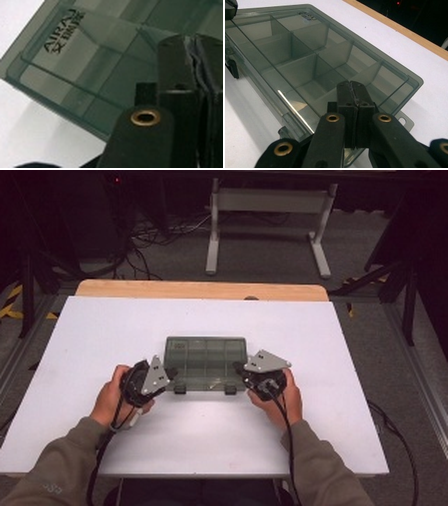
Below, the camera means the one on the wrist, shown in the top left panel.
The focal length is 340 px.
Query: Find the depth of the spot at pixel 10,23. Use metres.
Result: 0.300m
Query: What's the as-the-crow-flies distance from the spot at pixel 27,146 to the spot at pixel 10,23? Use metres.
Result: 0.124m
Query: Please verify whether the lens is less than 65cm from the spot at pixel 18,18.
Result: yes
